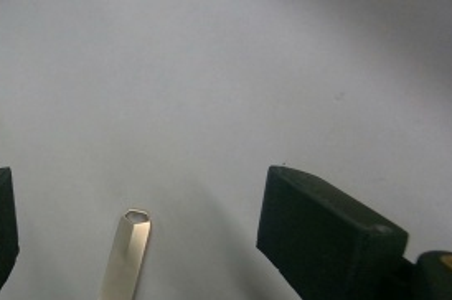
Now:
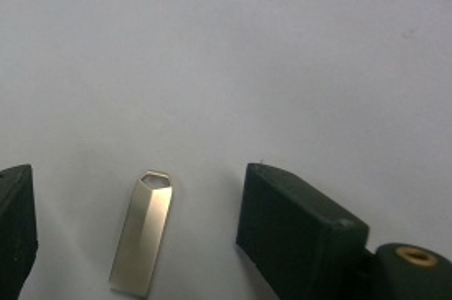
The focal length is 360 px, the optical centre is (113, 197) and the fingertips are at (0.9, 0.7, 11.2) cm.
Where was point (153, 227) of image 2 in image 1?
[135, 253]
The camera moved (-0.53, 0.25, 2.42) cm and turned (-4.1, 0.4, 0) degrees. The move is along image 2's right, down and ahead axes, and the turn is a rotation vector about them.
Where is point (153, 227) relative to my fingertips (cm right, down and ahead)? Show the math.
Same point in image 1: (135, 253)
Lens distortion: small
Without the rotation = (135, 253) rotated by (4.1, -0.4, 0) degrees = (132, 227)
Shift in x = 132 − 153 = -21 px
Pixels from centre = 132 − 113 = 19 px
Depth = (focal length × move right − pixels from centre × move ahead) ÷ shift = (360 × (-0.53) − 19 × 2.42) ÷ (-21) = (-190.8 − 45.98) ÷ (-21) = -236.78 ÷ (-21) = 11.3 cm
Right of the camera = (x − centre x) × depth ÷ focal length = (153 − 113) × 11.3 ÷ 360 = 1.3 cm
Down from the camera = (y − centre y) × depth ÷ focal length = (227 − 197) × 11.3 ÷ 360 = 0.9 cm
Offset = (right, down, depth) − fingertips = (1.3, 0.9, 11.3) − (0.9, 0.7, 11.2) = (0.4, 0.2, 0.1) cm
Between the fingers? yes
